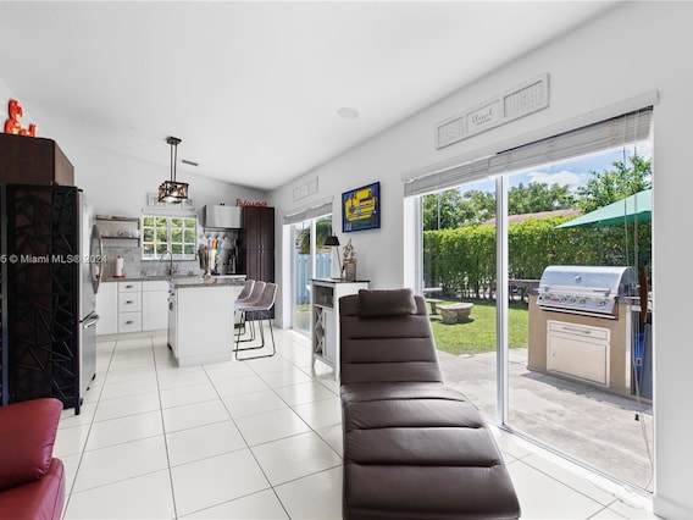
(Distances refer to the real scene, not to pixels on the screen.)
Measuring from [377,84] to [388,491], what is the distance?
268 cm

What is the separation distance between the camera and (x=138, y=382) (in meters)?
3.57

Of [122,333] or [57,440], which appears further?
[122,333]

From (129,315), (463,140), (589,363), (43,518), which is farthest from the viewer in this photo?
(129,315)

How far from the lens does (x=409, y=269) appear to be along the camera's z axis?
3.43 m

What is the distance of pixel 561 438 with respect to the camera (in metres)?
2.34

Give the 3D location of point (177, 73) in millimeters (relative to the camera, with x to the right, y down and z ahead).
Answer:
(-1417, -1557, 2996)

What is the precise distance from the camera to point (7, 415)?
1302mm

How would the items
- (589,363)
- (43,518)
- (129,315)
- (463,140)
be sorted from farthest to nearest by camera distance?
(129,315), (463,140), (589,363), (43,518)

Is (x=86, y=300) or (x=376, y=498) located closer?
(x=376, y=498)

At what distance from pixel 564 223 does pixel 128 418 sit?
11.3 ft

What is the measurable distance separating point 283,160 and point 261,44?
2583 mm

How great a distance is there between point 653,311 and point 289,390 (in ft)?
9.10

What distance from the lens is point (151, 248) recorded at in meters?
6.21

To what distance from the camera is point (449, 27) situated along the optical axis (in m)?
2.12

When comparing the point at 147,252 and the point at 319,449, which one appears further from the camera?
the point at 147,252

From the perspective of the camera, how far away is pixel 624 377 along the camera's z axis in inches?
81.9

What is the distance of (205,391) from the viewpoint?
3.35 metres

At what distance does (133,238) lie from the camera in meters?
6.07

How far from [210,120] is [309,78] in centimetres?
163

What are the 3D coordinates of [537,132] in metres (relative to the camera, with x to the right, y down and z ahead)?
(1.18, -0.79, 2.25)

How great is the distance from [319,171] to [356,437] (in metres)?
4.02

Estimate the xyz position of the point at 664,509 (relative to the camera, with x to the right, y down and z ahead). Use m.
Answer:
(1.50, 1.18, 1.73)
